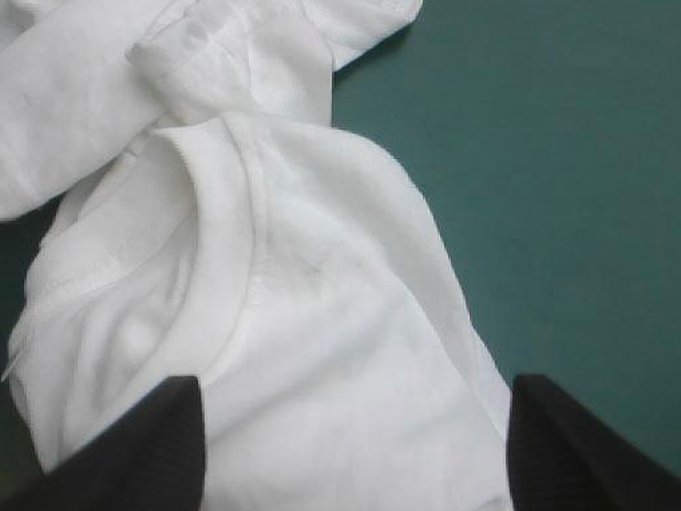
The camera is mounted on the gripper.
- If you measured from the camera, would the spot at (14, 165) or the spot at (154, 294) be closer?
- the spot at (154, 294)
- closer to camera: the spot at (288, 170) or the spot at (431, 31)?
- the spot at (288, 170)
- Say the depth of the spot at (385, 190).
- 9.5 inches
